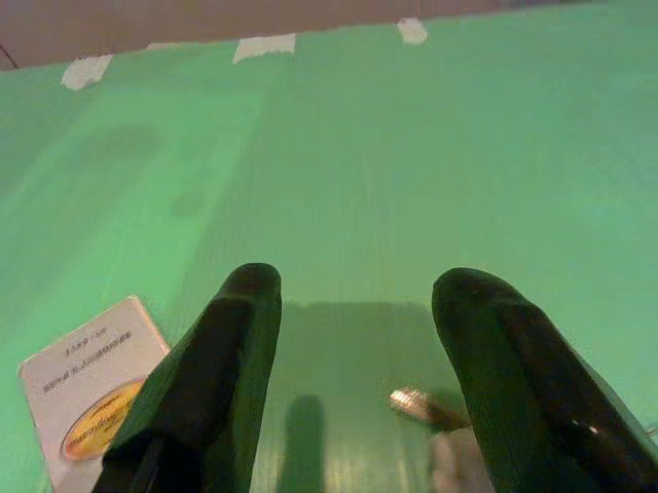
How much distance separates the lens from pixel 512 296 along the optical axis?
3.28 inches

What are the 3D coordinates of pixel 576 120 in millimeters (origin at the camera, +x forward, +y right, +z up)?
(240, 140, 74)

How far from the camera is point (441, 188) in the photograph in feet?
0.709

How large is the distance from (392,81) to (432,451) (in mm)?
226

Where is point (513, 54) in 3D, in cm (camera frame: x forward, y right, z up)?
(28.6, 12.3, 13.3)

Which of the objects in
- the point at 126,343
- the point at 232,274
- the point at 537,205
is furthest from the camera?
the point at 537,205

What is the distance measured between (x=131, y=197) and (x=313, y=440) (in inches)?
6.52

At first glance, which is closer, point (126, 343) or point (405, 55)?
point (126, 343)

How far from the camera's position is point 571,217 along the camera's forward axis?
0.652 ft

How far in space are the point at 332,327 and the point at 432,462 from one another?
0.063 metres

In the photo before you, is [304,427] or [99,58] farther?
[99,58]

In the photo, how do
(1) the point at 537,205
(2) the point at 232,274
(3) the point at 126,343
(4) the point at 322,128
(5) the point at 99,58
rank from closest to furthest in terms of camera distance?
(2) the point at 232,274
(3) the point at 126,343
(1) the point at 537,205
(4) the point at 322,128
(5) the point at 99,58

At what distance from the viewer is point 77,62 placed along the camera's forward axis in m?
0.334

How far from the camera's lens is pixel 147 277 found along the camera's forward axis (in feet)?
0.651

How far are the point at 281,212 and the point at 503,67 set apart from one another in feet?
0.603

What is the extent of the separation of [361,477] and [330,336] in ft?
0.172

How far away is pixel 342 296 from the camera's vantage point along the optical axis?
18.2 cm

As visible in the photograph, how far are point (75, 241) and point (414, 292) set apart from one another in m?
0.174

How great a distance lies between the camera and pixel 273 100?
0.905ft

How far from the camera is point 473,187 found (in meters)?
0.214

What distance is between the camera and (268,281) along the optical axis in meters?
0.096

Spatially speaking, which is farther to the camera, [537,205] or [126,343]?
[537,205]

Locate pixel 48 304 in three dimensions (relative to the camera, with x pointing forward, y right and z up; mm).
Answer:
(194, -132, -26)
